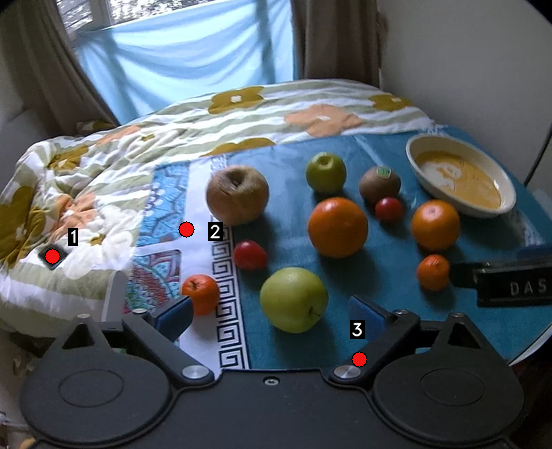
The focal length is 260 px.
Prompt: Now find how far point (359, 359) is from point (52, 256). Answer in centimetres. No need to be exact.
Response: 86

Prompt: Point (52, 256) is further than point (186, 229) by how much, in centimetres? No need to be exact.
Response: 26

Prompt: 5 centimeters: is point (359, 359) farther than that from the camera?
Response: Yes

